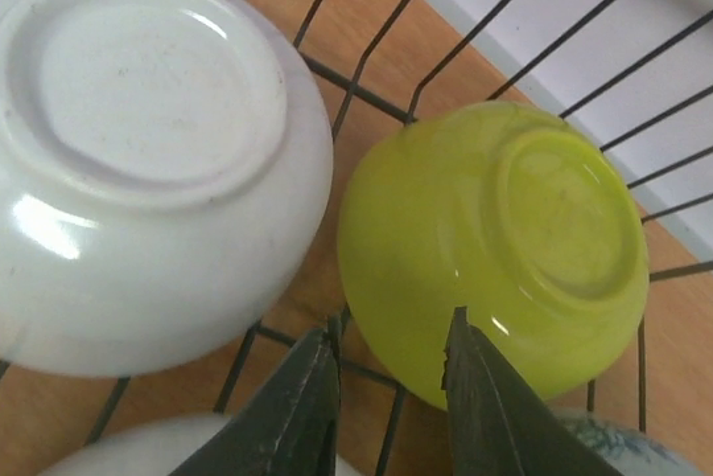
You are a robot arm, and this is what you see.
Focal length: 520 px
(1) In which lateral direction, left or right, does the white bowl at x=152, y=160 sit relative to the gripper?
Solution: left
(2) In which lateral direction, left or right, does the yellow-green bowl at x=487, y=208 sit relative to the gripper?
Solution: right
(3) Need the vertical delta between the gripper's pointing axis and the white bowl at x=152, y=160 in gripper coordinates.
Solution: 28 mm up
